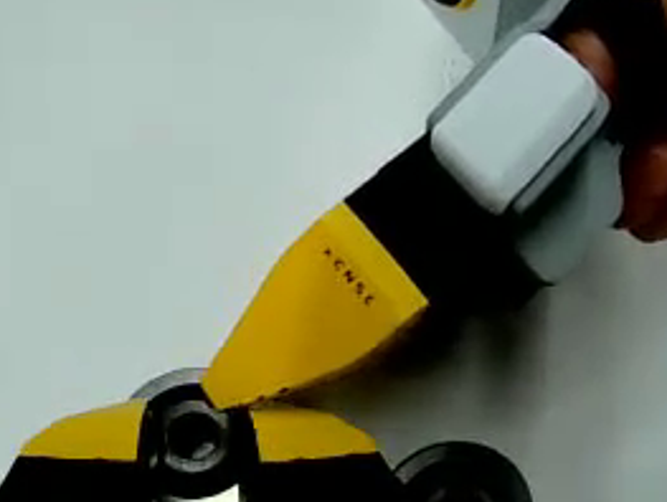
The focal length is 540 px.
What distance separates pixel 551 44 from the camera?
0.09m

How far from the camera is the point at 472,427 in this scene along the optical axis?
155 millimetres

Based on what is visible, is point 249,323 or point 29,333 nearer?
point 249,323

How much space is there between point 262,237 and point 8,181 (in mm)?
117

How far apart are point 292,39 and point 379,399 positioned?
21.3 centimetres

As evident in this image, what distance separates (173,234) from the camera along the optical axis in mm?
193

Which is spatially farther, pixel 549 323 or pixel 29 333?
pixel 549 323

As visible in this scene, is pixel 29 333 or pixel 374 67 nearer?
pixel 29 333

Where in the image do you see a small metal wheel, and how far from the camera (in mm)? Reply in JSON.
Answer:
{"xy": [191, 452], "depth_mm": 118}

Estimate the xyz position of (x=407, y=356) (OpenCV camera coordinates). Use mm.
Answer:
(24, 34, 170)

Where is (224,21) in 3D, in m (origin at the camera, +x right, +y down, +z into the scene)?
(-0.063, -0.140, 0.302)

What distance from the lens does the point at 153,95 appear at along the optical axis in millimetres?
249

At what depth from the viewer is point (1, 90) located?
0.25m

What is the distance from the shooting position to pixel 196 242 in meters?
0.19

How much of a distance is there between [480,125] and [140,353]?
0.399ft

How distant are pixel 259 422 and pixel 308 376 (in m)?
0.01

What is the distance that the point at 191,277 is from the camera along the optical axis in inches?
7.15

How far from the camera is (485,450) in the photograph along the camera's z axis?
0.13 meters
